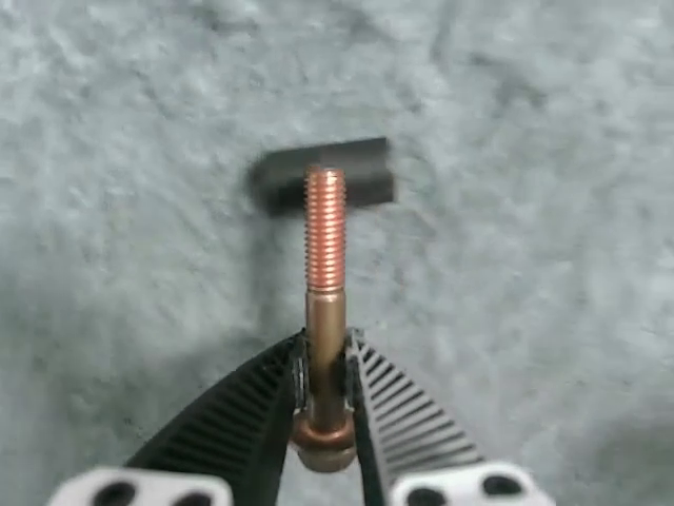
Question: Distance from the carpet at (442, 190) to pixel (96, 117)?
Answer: Approximately 101 millimetres.

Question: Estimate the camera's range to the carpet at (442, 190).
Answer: I'd estimate 140 millimetres.

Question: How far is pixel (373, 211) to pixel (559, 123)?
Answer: Just about 57 millimetres.

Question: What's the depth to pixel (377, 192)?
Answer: About 130 millimetres from the camera.

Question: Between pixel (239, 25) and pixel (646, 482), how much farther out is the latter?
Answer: Roughly 59 millimetres farther from the camera.

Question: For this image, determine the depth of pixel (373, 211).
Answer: 143 millimetres or so.

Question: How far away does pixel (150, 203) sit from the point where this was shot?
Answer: Roughly 144 millimetres from the viewpoint.

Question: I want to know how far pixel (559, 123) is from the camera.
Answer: The depth is 131 millimetres.

